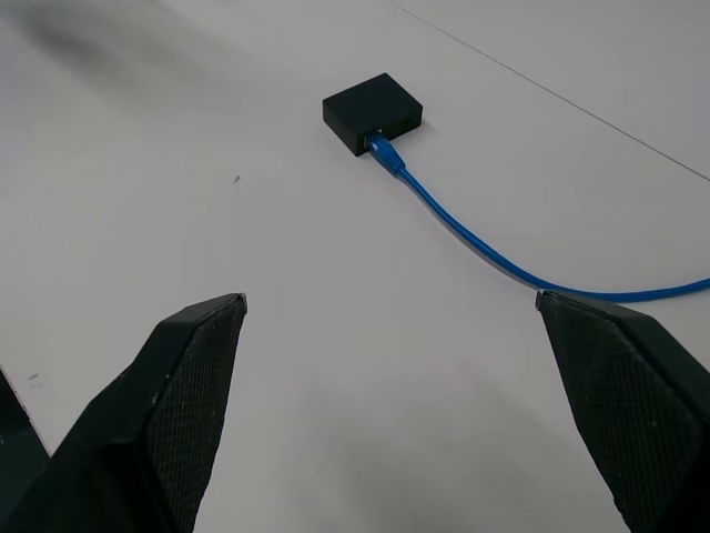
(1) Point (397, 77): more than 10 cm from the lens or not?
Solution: yes
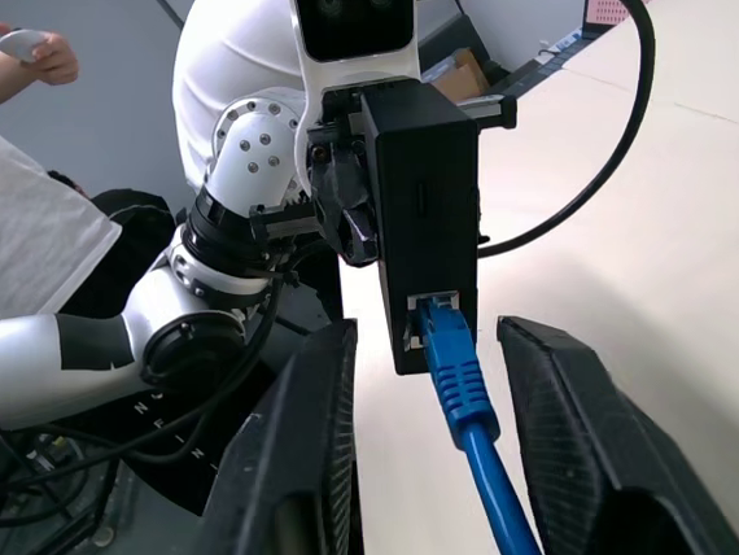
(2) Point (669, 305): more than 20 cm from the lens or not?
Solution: yes
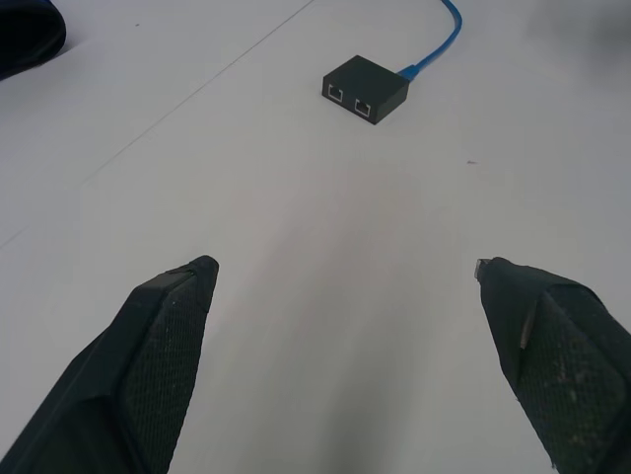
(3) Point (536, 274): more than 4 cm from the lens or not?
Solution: yes
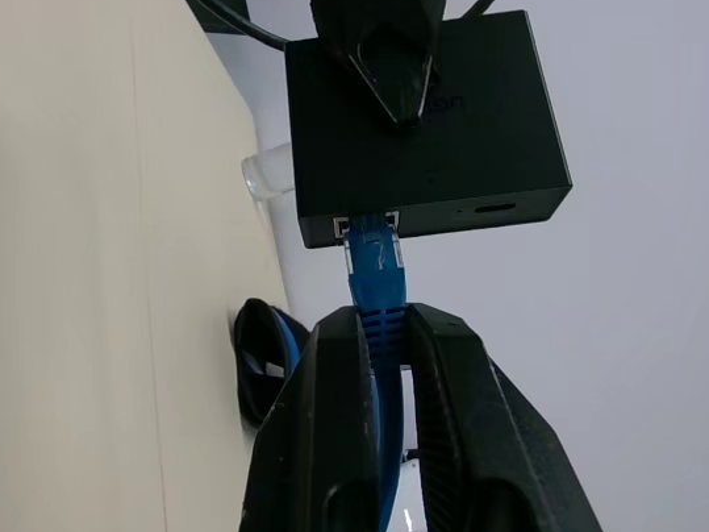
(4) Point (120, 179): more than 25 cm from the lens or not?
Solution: yes
